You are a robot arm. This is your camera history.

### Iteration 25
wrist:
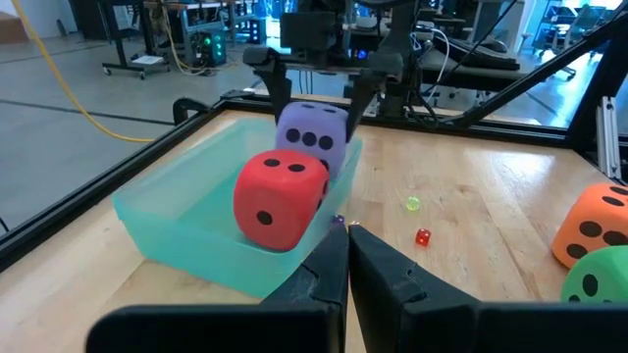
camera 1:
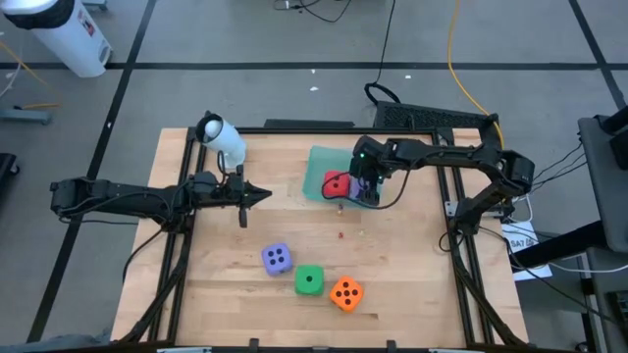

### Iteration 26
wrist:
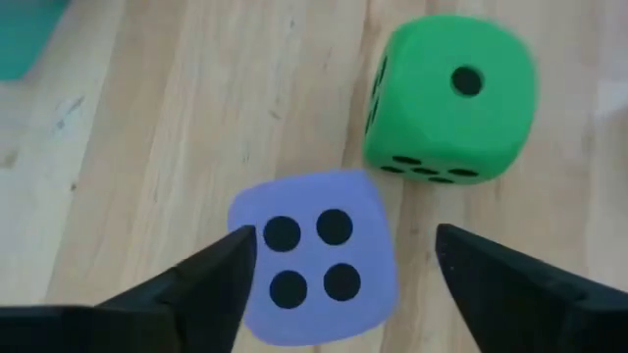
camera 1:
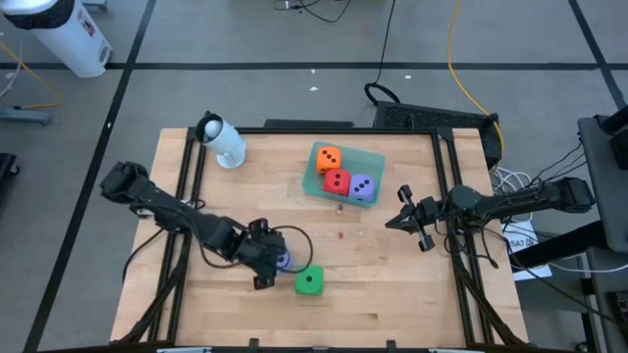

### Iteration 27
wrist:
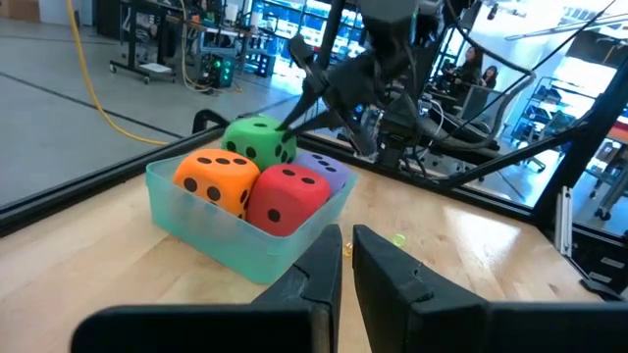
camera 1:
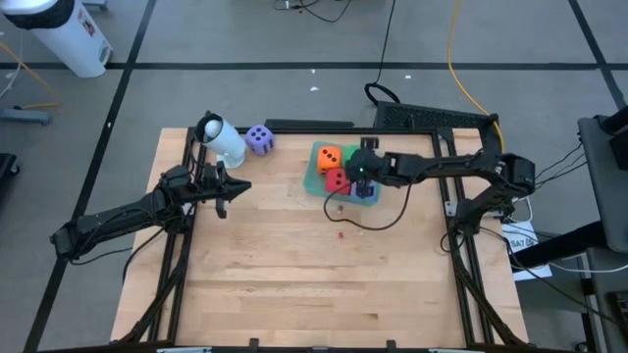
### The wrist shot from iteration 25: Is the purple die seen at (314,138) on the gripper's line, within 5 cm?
yes

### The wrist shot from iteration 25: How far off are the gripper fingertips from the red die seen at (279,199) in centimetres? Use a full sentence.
Measured from the fingertips, the red die seen at (279,199) is 19.4 cm away.

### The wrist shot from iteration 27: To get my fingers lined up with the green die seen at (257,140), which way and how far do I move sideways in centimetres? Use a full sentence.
To line the gripper up with the green die seen at (257,140), it needs to move 8.7 cm to the left.

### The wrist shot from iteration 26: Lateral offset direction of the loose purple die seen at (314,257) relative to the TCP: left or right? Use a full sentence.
Compared with the jaws, the loose purple die seen at (314,257) is off to the left.

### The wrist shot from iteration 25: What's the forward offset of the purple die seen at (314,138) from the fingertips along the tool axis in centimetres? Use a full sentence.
For the fingertips to be even with the purple die seen at (314,138), the arm must advance 24.9 cm.

